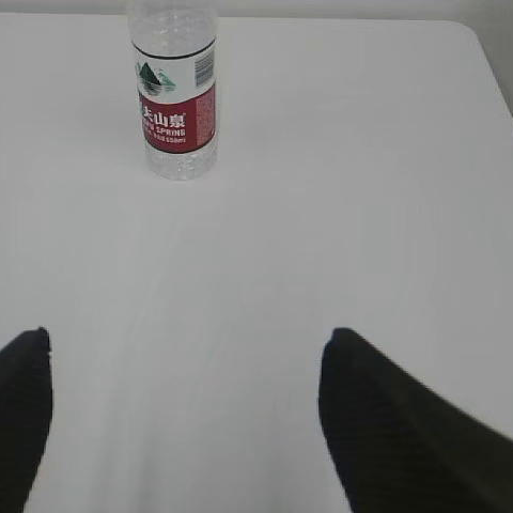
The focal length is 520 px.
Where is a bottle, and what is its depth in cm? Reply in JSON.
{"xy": [172, 31], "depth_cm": 34.9}
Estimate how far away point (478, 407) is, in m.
0.33
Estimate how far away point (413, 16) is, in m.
0.62
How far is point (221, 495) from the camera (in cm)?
30.5
